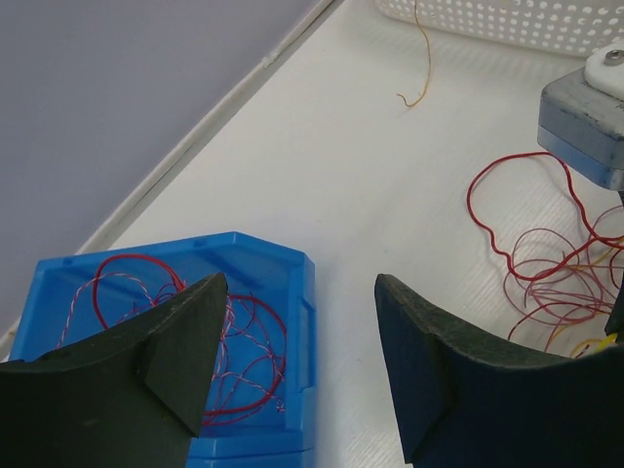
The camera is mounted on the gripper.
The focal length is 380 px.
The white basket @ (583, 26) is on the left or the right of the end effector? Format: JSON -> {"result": "right"}
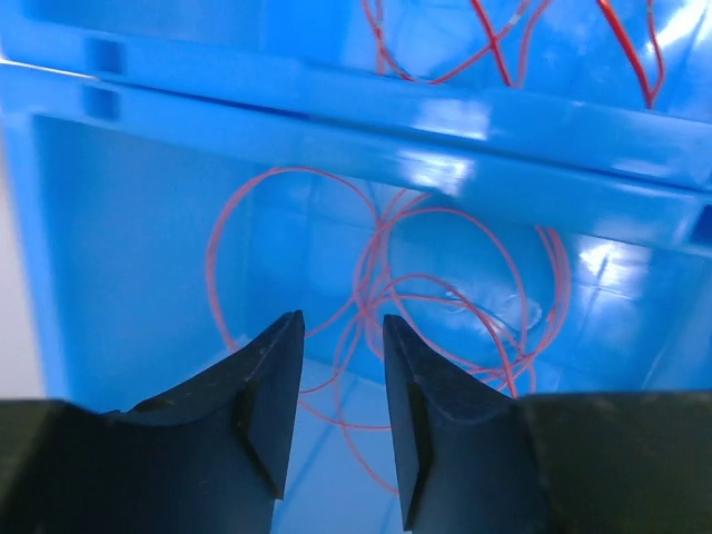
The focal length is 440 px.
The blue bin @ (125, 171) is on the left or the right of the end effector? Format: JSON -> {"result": "left"}
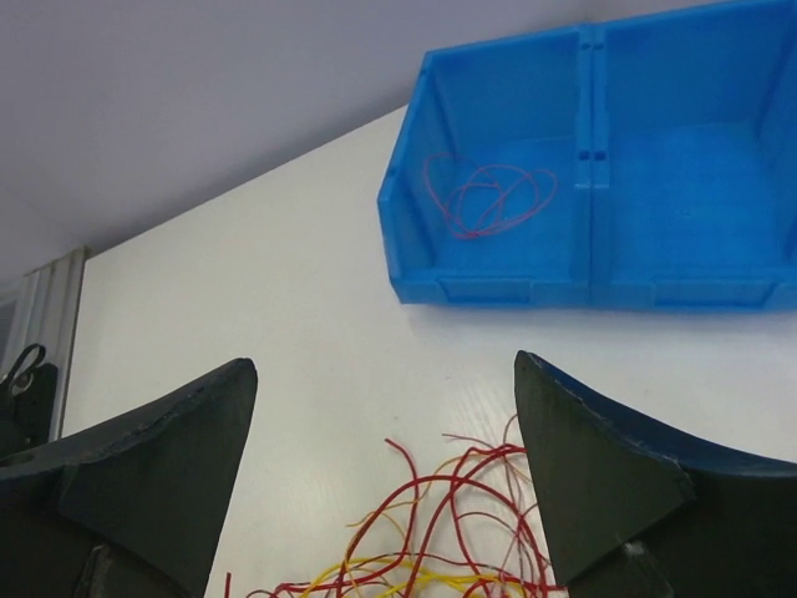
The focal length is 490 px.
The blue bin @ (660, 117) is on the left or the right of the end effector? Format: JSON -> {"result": "right"}
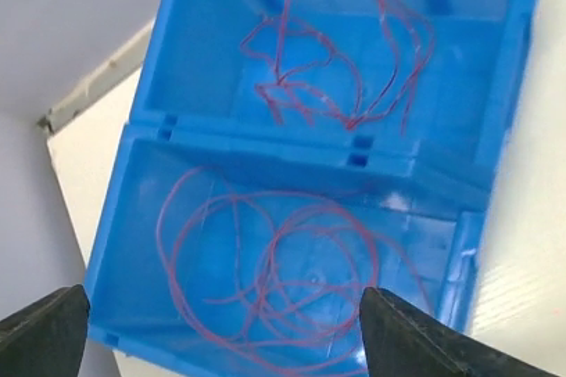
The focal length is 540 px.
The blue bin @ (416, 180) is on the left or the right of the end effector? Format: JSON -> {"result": "right"}
